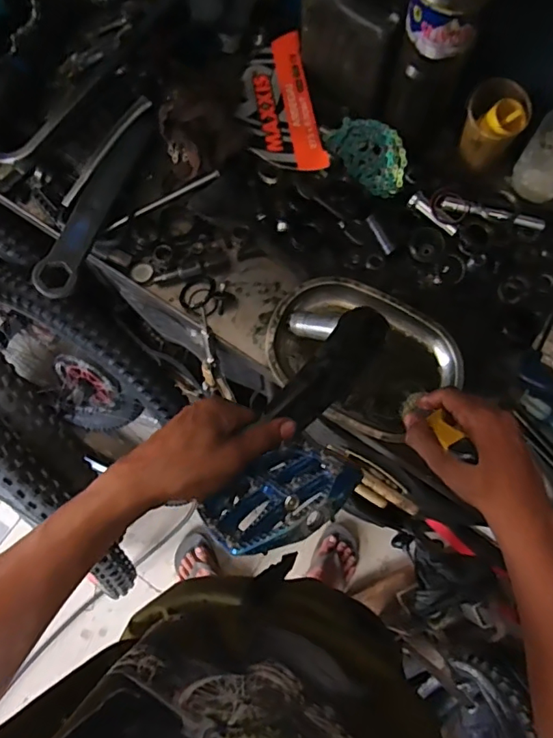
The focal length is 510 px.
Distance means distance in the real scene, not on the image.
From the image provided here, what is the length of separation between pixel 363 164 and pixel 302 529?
50.1cm

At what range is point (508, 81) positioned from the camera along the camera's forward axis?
1.849ft

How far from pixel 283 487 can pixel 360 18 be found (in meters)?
0.503

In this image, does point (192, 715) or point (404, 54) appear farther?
point (404, 54)

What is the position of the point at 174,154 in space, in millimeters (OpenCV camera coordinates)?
(-127, -268, 634)

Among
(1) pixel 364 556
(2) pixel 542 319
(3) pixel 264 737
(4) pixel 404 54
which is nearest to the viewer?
(3) pixel 264 737

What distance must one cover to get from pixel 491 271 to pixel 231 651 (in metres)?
0.499

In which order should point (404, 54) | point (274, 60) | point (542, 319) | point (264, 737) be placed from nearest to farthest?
1. point (264, 737)
2. point (404, 54)
3. point (542, 319)
4. point (274, 60)

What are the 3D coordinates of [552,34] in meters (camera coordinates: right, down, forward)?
(0.286, -0.347, 0.527)

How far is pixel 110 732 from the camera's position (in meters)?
0.257

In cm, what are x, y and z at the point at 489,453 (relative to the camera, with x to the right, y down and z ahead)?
(18.3, 7.3, 43.5)

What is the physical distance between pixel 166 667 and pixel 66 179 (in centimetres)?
55.5

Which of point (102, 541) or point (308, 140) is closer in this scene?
point (102, 541)

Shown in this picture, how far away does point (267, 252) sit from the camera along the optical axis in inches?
24.73

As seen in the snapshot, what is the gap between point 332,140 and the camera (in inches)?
25.51

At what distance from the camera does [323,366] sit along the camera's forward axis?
0.444m

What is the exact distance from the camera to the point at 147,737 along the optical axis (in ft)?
0.859

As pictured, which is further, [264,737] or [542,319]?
[542,319]

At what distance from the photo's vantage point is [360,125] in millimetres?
629

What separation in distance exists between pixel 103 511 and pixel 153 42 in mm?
605

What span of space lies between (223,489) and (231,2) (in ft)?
1.968

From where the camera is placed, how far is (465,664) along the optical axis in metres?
1.079

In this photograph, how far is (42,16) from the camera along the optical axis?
1.865ft
